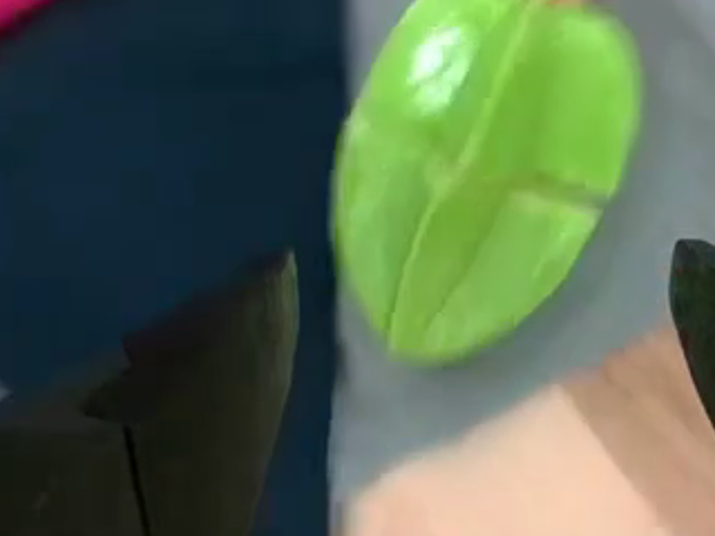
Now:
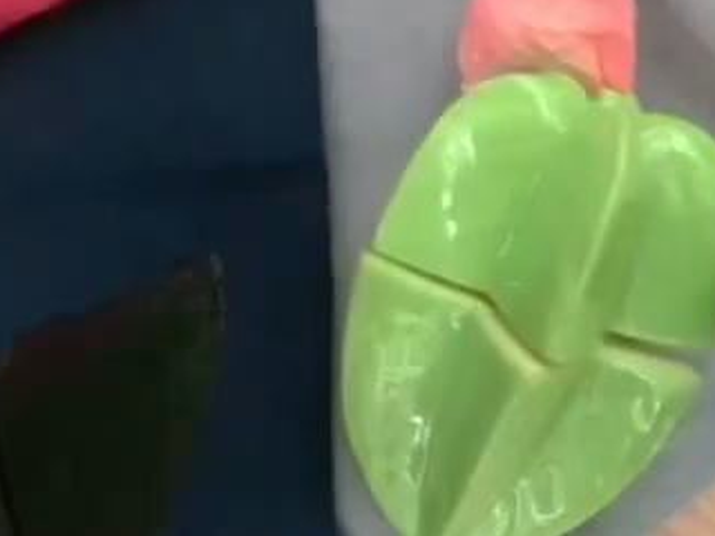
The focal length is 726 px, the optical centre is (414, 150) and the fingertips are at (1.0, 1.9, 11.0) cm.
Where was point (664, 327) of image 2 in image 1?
[567, 171]
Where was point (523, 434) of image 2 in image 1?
[455, 246]
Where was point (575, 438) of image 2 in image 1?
[497, 261]
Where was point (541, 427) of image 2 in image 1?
[470, 244]
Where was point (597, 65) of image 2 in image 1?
out of view
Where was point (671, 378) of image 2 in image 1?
[573, 216]
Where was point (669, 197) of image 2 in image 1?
[578, 75]
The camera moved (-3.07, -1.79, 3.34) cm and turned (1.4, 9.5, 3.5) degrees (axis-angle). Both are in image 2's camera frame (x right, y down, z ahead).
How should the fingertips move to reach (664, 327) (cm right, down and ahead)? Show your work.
In image 1: (567, 171)
Lens distortion: small
Corrected for the turn = (567, 171) rotated by (-1.4, -9.5, -3.5) degrees = (446, 183)
Disparity in x = 446 − 664 = -218 px
Pixels from centre = 446 − 414 = 32 px
Depth = (focal length × move right − pixels from centre × move ahead) / disparity = (726 × (-3.07) − 32 × 3.34) / (-218) = (-2228.82 − 106.88) / (-218) = -2335.7 / (-218) = 10.7 cm
Right of the camera = (x − centre x) × depth / focal length = (664 − 414) × 10.7 / 726 = 3.7 cm
Down from the camera = (y − centre y) × depth / focal length = (327 − 150) × 10.7 / 726 = 2.6 cm
From the fingertips = (right, down, depth) − fingertips = (3.7, 2.6, 10.7) − (1.0, 1.9, 11.0) = (2.7, 0.7, -0.3) cm
Between the fingers? maybe
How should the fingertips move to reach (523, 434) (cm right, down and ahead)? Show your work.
In image 1: (455, 246)
Lens distortion: small
Corrected for the turn = (455, 246) rotated by (-1.4, -9.5, -3.5) degrees = (341, 266)
Disparity in x = 341 − 523 = -182 px
Pixels from centre = 341 − 414 = -73 px
Depth = (focal length × move right − pixels from centre × move ahead) / disparity = (726 × (-3.07) − (-73) × 3.34) / (-182) = (-2228.82 − (-243.82)) / (-182) = -1985 / (-182) = 10.9 cm
Right of the camera = (x − centre x) × depth / focal length = (523 − 414) × 10.9 / 726 = 1.6 cm
Down from the camera = (y − centre y) × depth / focal length = (434 − 150) × 10.9 / 726 = 4.3 cm
From the fingertips = (right, down, depth) − fingertips = (1.6, 4.3, 10.9) − (1.0, 1.9, 11.0) = (0.6, 2.4, -0.1) cm
Between the fingers? no
